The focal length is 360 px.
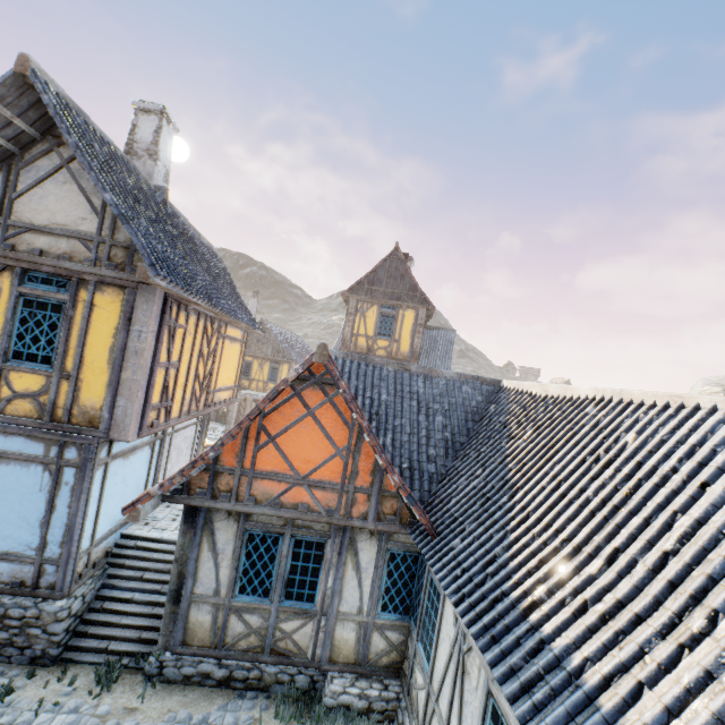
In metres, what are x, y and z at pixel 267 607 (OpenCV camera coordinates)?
(-1.77, 4.59, 6.79)

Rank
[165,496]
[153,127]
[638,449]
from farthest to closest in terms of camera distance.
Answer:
[153,127]
[165,496]
[638,449]

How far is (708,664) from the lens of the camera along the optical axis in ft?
8.09

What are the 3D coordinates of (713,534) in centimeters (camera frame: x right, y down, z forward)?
(298, 146, 308)

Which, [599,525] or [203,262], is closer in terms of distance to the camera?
[599,525]

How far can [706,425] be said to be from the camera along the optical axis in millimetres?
4039

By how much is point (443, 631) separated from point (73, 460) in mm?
7081

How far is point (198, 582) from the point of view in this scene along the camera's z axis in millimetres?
6703

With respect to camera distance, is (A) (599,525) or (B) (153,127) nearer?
(A) (599,525)

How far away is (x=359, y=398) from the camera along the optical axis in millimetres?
8281

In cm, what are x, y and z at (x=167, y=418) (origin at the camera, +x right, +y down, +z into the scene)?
(-447, 128, 829)

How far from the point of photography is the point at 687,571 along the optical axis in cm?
303

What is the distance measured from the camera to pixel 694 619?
2.76 metres

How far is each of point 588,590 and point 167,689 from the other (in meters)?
7.21

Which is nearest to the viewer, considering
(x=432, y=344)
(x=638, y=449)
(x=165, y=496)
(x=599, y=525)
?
(x=599, y=525)

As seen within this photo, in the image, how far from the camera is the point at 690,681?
2.45 meters

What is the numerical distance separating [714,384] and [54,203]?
53.3m

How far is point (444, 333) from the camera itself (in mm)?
24719

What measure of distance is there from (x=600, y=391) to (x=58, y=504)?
9763 mm

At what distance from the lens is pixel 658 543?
3387 millimetres

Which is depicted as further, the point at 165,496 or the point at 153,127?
the point at 153,127

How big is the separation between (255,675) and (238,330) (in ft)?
32.3

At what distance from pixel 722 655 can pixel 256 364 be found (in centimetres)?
2946
